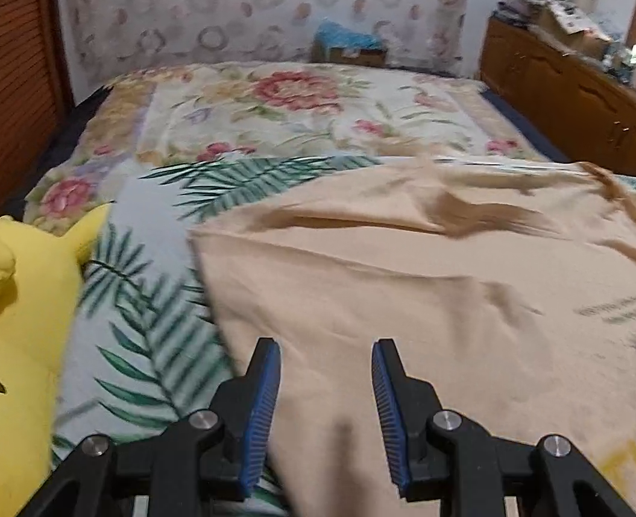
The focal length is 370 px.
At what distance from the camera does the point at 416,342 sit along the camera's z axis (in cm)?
17.2

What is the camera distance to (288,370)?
154 mm

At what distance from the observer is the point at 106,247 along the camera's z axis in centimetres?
20.1

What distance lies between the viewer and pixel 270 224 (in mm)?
217

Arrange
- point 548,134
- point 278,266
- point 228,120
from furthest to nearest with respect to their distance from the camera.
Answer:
point 548,134
point 228,120
point 278,266

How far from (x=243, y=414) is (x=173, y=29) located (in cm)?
198.4

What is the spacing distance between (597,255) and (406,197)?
0.17m

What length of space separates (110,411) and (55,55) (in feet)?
3.63

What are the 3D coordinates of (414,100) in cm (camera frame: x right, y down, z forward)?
(30.9, -51.0, 109.3)

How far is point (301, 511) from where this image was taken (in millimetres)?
114

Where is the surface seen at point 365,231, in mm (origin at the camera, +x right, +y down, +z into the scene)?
(28, -16, 221)

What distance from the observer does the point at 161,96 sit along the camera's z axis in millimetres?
930

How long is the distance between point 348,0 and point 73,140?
5.058ft

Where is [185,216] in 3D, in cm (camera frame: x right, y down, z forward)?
(-8.5, -2.6, 22.6)

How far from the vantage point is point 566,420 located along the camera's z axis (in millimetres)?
144

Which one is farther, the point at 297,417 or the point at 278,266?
the point at 278,266

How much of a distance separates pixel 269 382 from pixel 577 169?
38.2 cm

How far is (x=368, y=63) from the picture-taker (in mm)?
1615

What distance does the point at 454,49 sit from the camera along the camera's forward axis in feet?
5.94

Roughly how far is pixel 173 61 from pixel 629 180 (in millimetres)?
1961

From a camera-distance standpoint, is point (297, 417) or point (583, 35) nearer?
point (297, 417)

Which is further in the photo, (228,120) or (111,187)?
(228,120)

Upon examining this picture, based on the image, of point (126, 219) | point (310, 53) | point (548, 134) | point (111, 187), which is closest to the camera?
point (126, 219)
